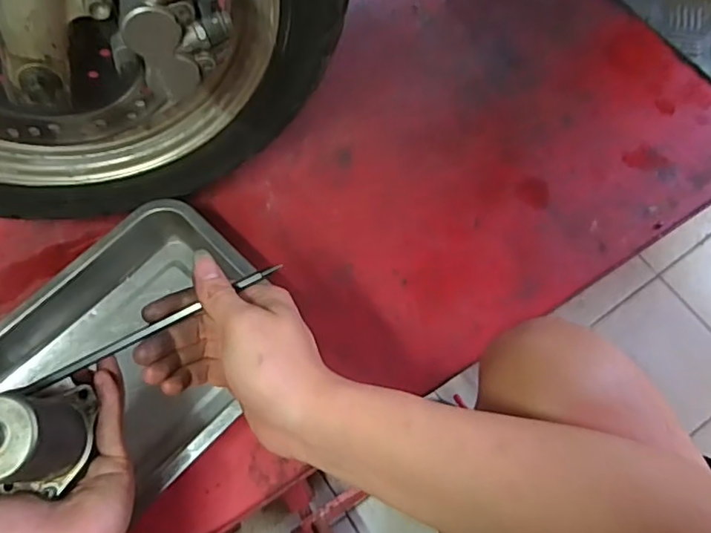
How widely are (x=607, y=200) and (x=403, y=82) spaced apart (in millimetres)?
253

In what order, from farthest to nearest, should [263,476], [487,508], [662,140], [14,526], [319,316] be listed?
1. [662,140]
2. [319,316]
3. [263,476]
4. [14,526]
5. [487,508]

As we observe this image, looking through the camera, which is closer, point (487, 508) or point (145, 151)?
point (487, 508)

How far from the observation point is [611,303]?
87.5 centimetres

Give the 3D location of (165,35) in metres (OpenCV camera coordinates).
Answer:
(-0.114, -0.139, 0.344)

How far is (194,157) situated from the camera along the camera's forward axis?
1.741 ft

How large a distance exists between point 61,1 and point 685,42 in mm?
640

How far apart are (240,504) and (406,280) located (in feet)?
0.824

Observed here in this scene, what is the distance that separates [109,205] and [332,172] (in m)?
0.223

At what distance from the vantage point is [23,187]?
1.639 feet

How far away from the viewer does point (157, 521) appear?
473 mm

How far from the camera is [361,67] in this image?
0.643 m

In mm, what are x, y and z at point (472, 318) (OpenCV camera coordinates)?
(111, 49, 540)

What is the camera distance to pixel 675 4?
67.2 centimetres

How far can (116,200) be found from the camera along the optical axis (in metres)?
0.534

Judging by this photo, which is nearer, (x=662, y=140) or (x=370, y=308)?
(x=370, y=308)

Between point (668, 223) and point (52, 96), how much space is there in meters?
0.546

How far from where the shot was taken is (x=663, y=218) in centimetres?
56.9

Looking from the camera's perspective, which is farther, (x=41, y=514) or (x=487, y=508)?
(x=41, y=514)

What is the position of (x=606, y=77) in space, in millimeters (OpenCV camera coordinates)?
(280, -210, 637)

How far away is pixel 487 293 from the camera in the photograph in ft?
1.805

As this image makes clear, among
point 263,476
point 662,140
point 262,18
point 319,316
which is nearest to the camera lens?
point 262,18

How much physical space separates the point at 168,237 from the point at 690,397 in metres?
0.734
